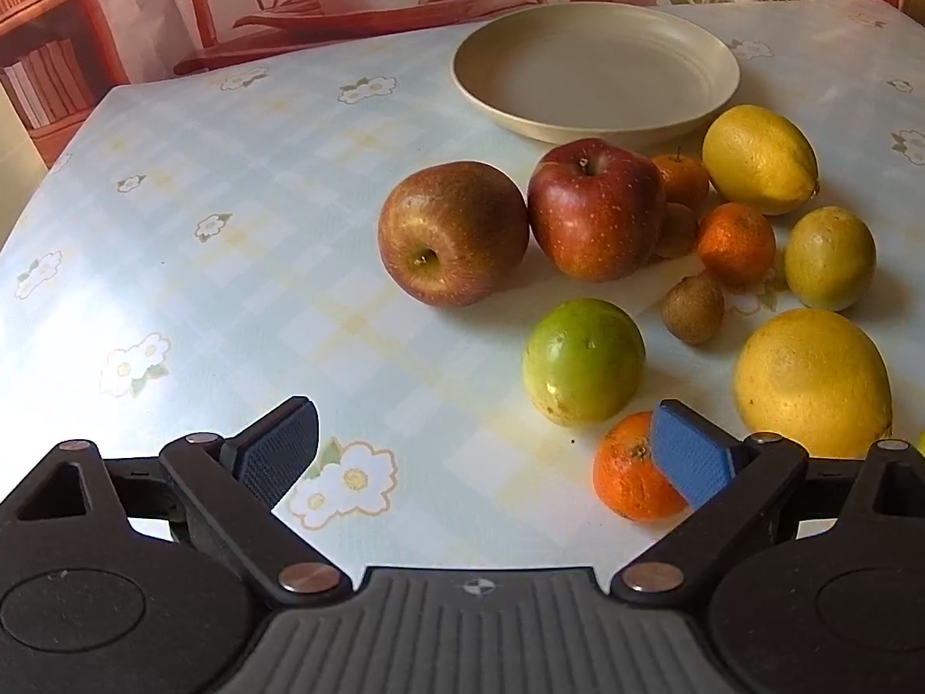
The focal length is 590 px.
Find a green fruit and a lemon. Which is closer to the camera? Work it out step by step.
Green fruit: pixel (582, 358), depth: about 19.6 cm
Lemon: pixel (758, 161), depth: about 25.7 cm
Compare the depths: 19.6 < 25.7
Answer: green fruit
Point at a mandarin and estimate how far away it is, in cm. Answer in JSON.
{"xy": [632, 468], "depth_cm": 17.7}
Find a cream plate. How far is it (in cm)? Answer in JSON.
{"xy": [595, 74], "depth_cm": 39.3}
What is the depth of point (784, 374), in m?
0.176
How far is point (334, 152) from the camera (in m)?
0.366
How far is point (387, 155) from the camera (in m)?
0.359
